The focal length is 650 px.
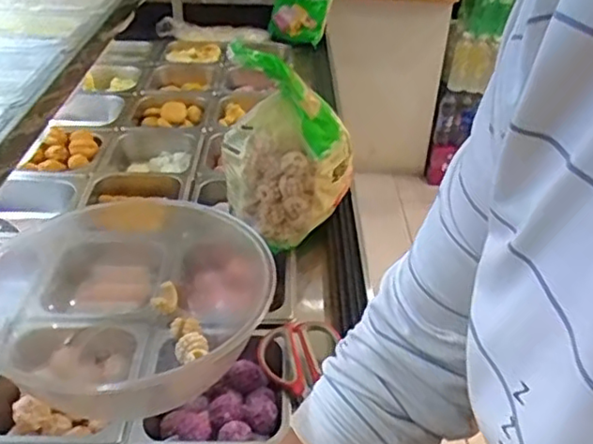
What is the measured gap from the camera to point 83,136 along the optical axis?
1.148 m

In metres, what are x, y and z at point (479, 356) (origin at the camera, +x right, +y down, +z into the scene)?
(0.082, 0.060, 0.292)

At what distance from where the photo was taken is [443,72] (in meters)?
2.466

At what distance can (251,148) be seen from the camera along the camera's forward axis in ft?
2.622

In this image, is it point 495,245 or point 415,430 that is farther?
point 415,430

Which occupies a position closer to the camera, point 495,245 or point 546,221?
point 546,221

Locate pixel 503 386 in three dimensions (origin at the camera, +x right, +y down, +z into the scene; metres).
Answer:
(0.087, 0.070, 0.275)

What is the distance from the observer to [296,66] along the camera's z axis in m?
1.499

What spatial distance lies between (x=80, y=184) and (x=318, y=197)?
420 millimetres

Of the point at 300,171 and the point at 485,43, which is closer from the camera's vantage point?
the point at 300,171

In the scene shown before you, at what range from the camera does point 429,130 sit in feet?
8.415

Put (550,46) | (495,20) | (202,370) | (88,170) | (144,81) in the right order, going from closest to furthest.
(550,46) < (202,370) < (88,170) < (144,81) < (495,20)

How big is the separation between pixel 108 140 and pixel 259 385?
0.609 m

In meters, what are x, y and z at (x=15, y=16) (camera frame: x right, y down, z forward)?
(-0.468, -0.343, 1.076)

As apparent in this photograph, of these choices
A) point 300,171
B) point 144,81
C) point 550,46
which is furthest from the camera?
point 144,81

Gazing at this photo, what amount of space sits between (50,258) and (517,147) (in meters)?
0.709

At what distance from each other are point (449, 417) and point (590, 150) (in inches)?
8.65

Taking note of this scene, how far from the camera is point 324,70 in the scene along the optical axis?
1.508m

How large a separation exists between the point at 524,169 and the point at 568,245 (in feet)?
0.148

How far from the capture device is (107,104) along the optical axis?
51.56 inches

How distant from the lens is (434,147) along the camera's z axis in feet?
8.478

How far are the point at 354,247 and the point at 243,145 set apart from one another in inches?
8.44

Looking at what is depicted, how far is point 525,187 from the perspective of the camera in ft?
0.914
